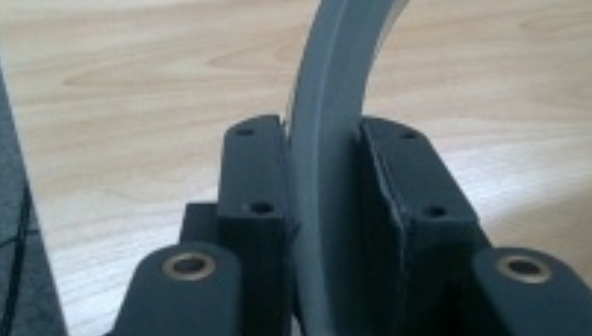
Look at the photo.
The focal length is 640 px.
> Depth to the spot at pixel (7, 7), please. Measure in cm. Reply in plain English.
From where the picture was taken, the spot at pixel (7, 7) is about 32.7 cm away.
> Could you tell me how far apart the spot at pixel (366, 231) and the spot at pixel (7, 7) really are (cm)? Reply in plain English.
A string stretched from the spot at pixel (366, 231) to the spot at pixel (7, 7) would measure 29.5 cm.
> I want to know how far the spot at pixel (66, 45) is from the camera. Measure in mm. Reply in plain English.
The distance between the lens and the spot at pixel (66, 45) is 327 mm.
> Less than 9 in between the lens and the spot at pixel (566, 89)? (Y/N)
N
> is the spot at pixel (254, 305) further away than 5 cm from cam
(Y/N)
Y
